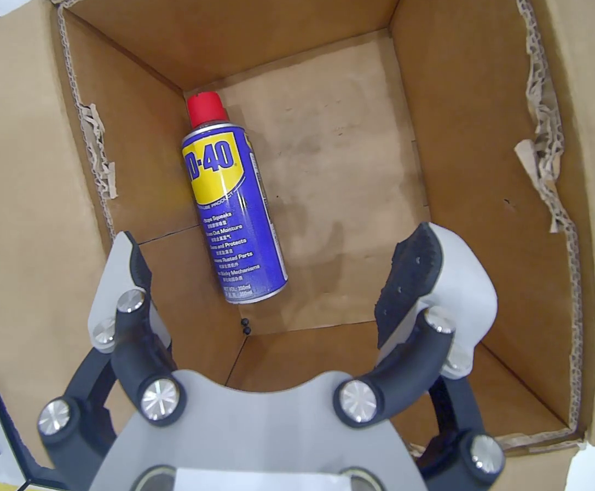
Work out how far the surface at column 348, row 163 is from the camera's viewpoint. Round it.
26 cm or so.
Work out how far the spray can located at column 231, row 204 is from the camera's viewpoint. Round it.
22 cm or so.
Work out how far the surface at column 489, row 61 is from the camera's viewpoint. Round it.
13 cm or so.
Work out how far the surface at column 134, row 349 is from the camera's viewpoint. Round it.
7 cm or so.
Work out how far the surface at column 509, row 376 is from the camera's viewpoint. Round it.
19 cm or so.
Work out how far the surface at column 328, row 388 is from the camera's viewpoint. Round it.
6 cm or so.
